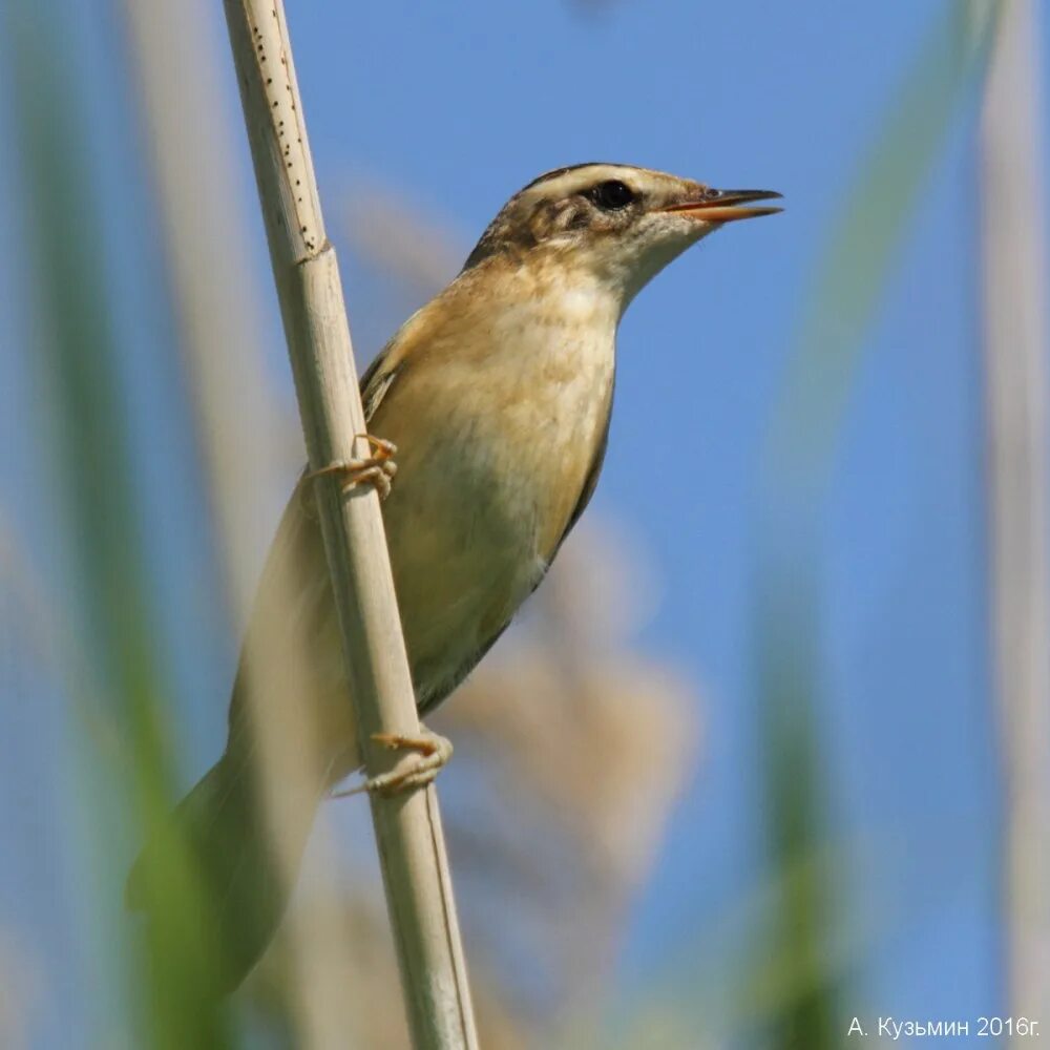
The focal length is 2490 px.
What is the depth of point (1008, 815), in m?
0.20
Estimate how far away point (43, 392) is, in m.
0.17
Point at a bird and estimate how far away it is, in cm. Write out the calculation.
Position in the image: (447, 496)
Opposite edges: (151, 918), (643, 168)
Size in pixels = √((643 - 151)² + (918 - 168)²) = 897 px
Actual size ≈ 11.0 cm
Depth = focal length × actual size / size in pixels = 2490 × 11.0 / 897 = 30.5 cm
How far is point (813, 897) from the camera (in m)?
0.18
